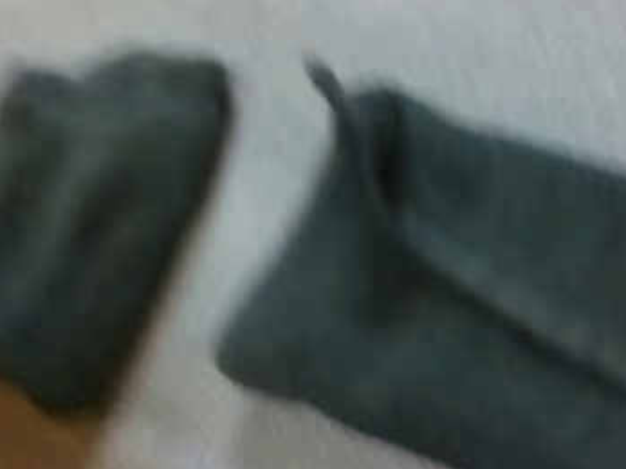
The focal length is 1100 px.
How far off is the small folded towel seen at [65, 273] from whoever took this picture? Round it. Approximately 46 centimetres.
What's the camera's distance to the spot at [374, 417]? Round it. Approximately 37 centimetres.
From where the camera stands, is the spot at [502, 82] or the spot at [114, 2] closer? The spot at [502, 82].
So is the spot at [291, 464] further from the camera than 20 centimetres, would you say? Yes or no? Yes.
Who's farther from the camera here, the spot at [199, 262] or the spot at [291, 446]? The spot at [199, 262].
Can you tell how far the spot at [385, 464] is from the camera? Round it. Approximately 36 centimetres.
